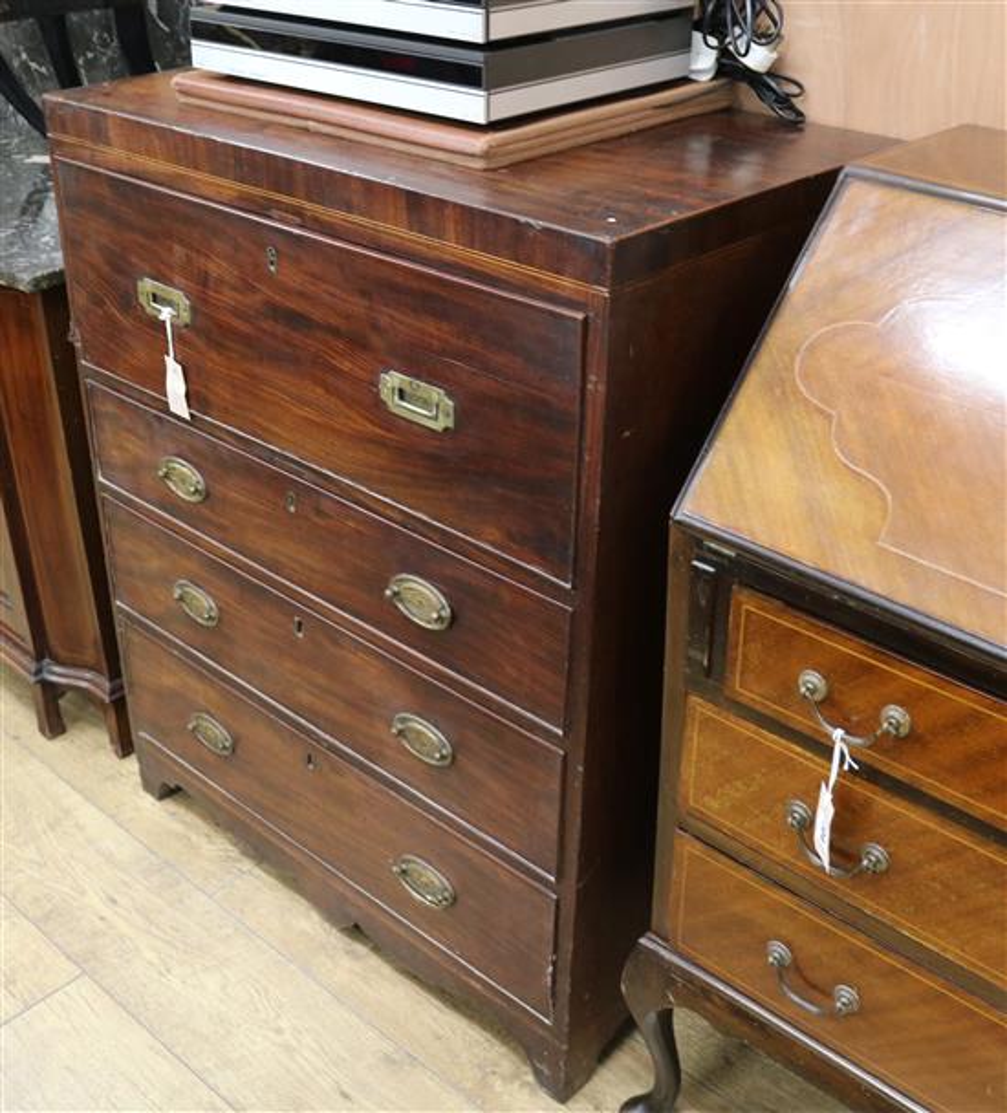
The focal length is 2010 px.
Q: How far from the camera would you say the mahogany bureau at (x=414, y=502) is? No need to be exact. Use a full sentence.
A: In camera coordinates, the mahogany bureau at (x=414, y=502) has a depth of 193 centimetres.
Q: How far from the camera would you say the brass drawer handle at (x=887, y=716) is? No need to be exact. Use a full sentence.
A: In camera coordinates, the brass drawer handle at (x=887, y=716) has a depth of 162 centimetres.
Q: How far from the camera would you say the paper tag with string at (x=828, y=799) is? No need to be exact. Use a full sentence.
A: In camera coordinates, the paper tag with string at (x=828, y=799) has a depth of 168 centimetres.
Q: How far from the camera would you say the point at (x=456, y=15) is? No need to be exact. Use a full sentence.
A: In camera coordinates, the point at (x=456, y=15) has a depth of 181 centimetres.
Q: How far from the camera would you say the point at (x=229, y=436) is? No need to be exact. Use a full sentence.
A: In camera coordinates, the point at (x=229, y=436) has a depth of 212 centimetres.
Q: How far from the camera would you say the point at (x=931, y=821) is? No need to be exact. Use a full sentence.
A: In camera coordinates, the point at (x=931, y=821) has a depth of 164 centimetres.
